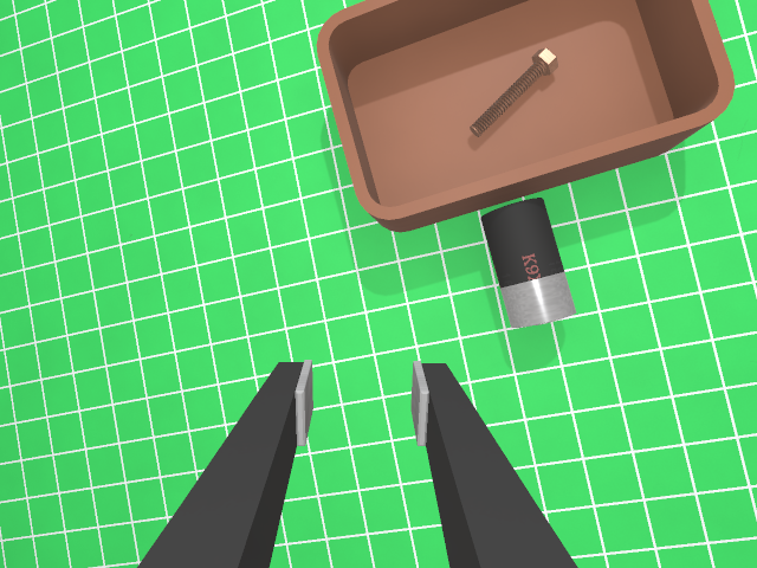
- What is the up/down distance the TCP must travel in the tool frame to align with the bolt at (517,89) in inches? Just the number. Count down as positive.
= -3.6
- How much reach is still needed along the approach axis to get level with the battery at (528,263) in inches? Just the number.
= 4.2
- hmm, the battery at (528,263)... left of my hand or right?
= right
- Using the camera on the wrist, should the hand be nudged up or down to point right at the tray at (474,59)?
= up
